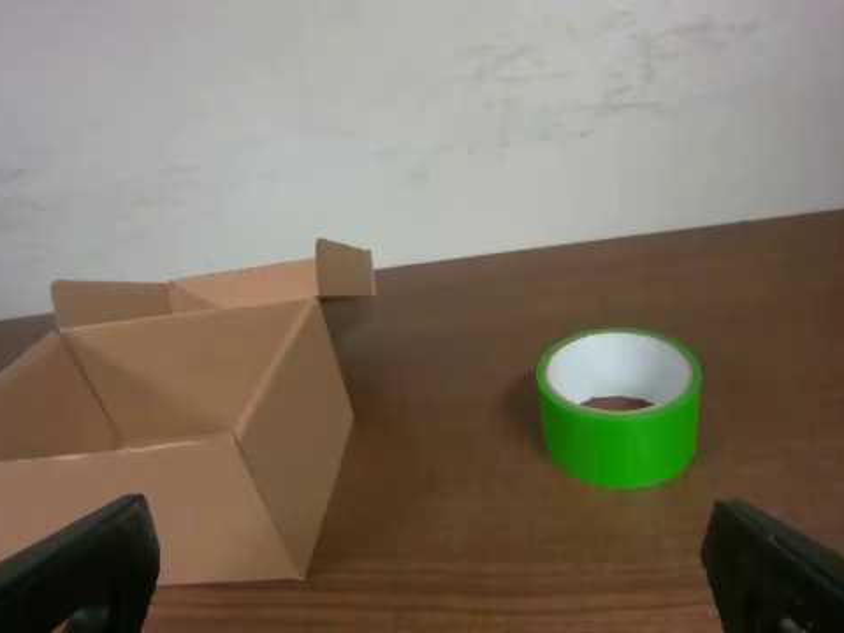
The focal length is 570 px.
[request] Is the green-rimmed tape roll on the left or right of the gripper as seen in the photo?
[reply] I'm going with right.
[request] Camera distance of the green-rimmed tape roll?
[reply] Depth: 29.8 centimetres.
